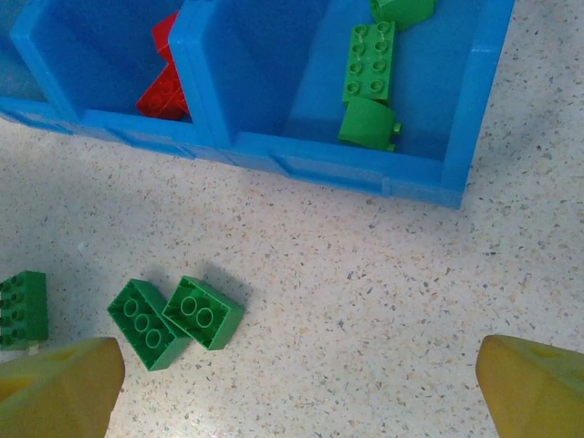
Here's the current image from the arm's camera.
Estimate the distance between the camera and the tray located at (365, 173). -> Approx. 19.9 centimetres
How far off is the tray located at (365, 173) from the spot at pixel (392, 95)? -> Approx. 9.4 centimetres
Could you estimate how far the spot at pixel (158, 155) is from the camera? -> Approx. 32.8 centimetres
What distance is the spot at pixel (392, 95) from the camera at? -> Approx. 25.9 centimetres
I want the depth gap: how far behind the spot at pixel (472, 322) is the spot at pixel (320, 272)? -> Approx. 4.0 centimetres
